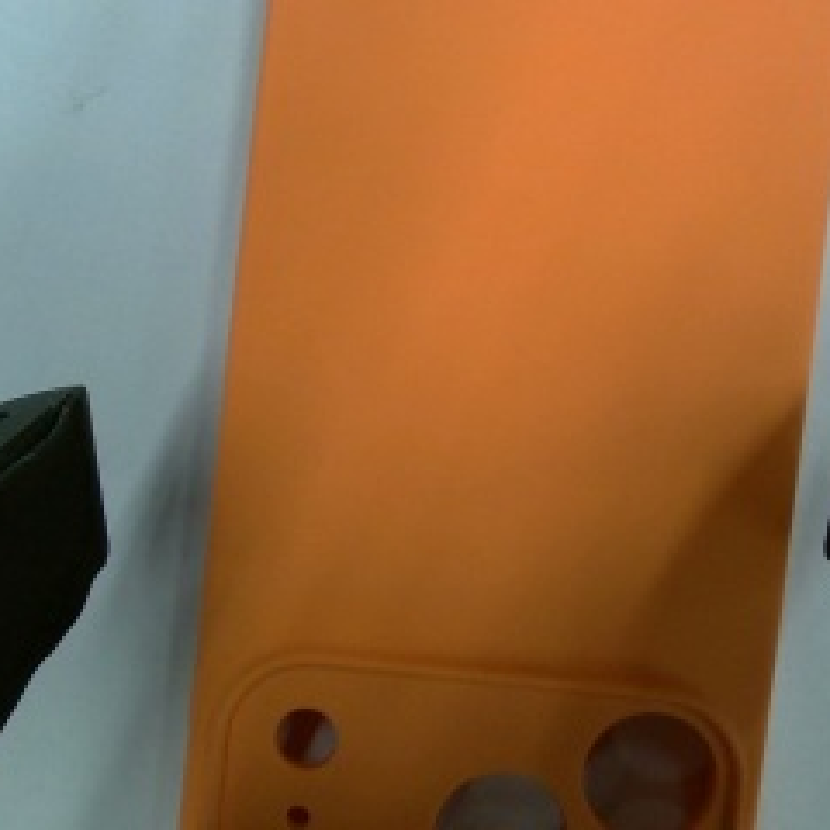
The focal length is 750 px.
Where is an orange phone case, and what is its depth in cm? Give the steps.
Location: (534, 240)
Edges: (229, 383), (797, 444)
Size in pixels = √((797 − 229)² + (444 − 383)²) = 571 px
Actual size ≈ 6.9 cm
Distance from the camera = focal length × actual size ÷ size in pixels = 750 × 6.9 ÷ 571 = 9.1 cm
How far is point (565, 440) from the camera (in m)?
0.097
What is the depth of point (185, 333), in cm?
10.8
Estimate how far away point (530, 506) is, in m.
0.097
